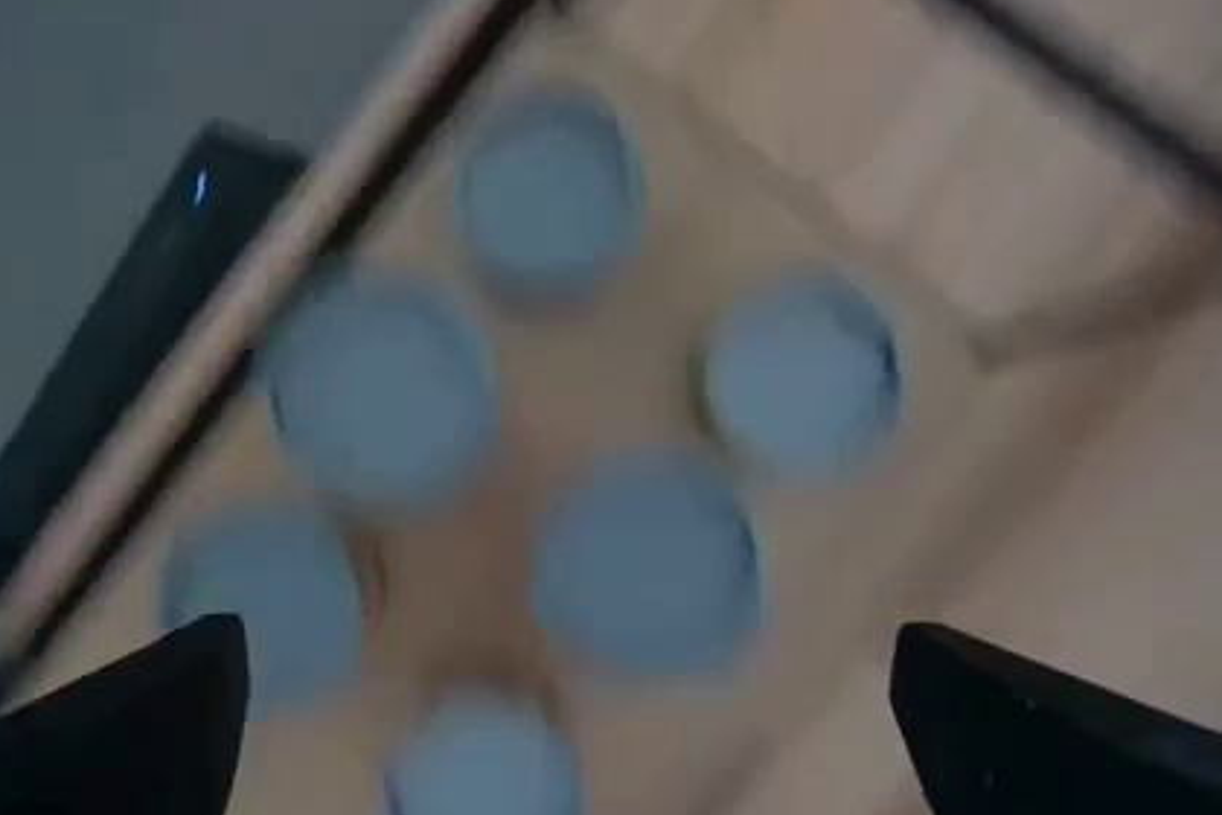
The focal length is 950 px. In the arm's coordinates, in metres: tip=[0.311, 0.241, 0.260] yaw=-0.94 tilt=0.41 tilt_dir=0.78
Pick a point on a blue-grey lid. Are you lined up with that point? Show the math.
Blue-grey lid: at (647, 577)
Spot straight below the gripper: (582, 613)
Offset right in the image ~ 0.017 m
Offset up in the image ~ 0.010 m
Image right, in the arm's axes = (cos(yaw), sin(yaw)) = (cos(-0.94), sin(-0.94)) = (0.590, -0.808)
Image up, in the arm's axes = (-sin(yaw), cos(yaw)) = (0.808, 0.590)
Move = offset right * image right + offset up * image up = 0.017 * (0.590, -0.808) + 0.010 * (0.808, 0.590) = (0.018, -0.008) m
New position = tip + move = (0.311, 0.241) + (0.018, -0.008) = (0.329, 0.233) m
Distance to move = sqrt(0.018**2 + (-0.008)**2) = 0.01970 m
Lined up (within 0.02 m)? 0.01970 < 0.02, so yes
